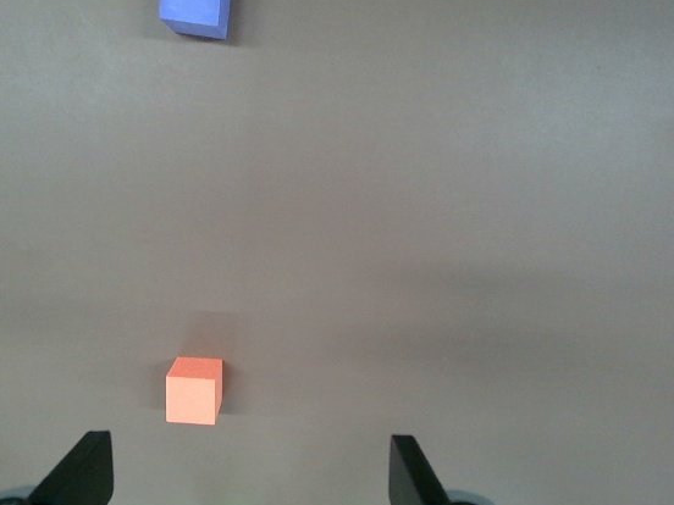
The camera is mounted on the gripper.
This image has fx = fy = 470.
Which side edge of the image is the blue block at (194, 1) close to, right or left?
left
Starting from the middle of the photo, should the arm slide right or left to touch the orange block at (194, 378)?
left
